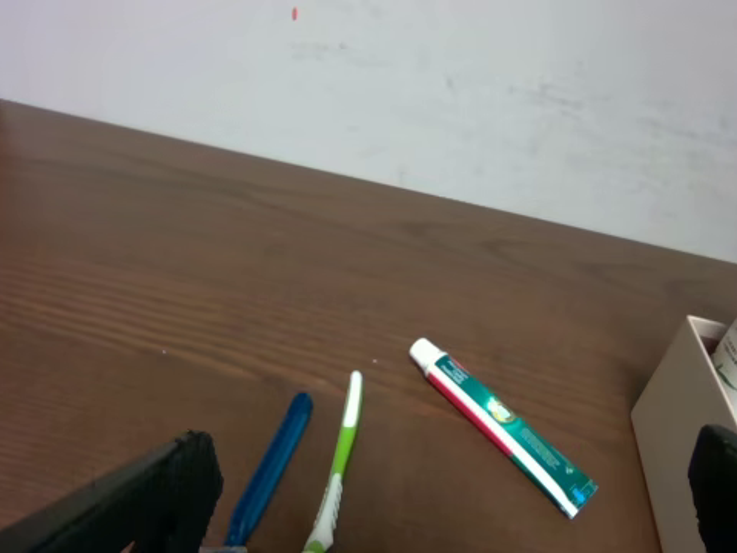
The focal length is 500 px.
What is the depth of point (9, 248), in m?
0.372
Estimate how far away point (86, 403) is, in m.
0.275
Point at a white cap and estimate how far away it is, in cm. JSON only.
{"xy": [424, 351], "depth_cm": 34.3}
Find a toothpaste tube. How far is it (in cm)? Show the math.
Position in the image: (559, 478)
Opposite edges: (417, 340), (584, 502)
Size in the image = sqrt((584 - 417)**2 + (502 - 340)**2) = 233 px
True size ~ 14.4 cm
Depth = focal length * true size / size in the image = 500 * 14.4 / 233 = 30.9 cm
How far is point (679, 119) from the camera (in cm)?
54.2
